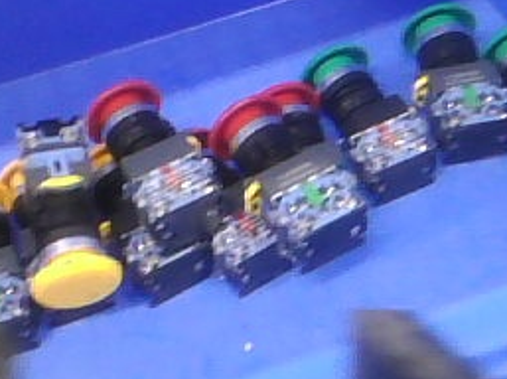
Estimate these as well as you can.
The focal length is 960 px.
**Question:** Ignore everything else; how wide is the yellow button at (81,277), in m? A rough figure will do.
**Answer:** 0.04 m.

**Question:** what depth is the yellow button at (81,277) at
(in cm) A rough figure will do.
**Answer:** 40 cm.

